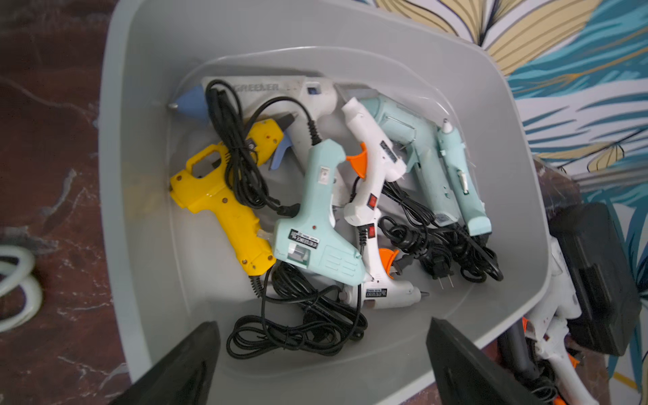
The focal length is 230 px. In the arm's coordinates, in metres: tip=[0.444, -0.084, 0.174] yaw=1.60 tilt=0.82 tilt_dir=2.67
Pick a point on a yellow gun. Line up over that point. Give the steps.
Yellow gun: at (199, 194)
Going straight down, the gripper lands at: (257, 290)
Error right in the picture ≈ -0.057 m
Error up in the picture ≈ 0.076 m
Picture right, in the arm's axes = (cos(yaw), sin(yaw)) = (cos(1.60), sin(1.60)) = (-0.029, 1.000)
Picture up, in the arm's axes = (-sin(yaw), cos(yaw)) = (-1.000, -0.029)
Move = error right × picture right + error up × picture up = -0.057 × (-0.029, 1.000) + 0.076 × (-1.000, -0.029) = (-0.074, -0.059) m
Goal = tip + move = (0.444, -0.084) + (-0.074, -0.059) = (0.370, -0.143) m
Distance to move = √((-0.074)² + (-0.059)²) = 0.095 m
Lined up to begin with (within 0.02 m)? 0.095 ≥ 0.02, so no
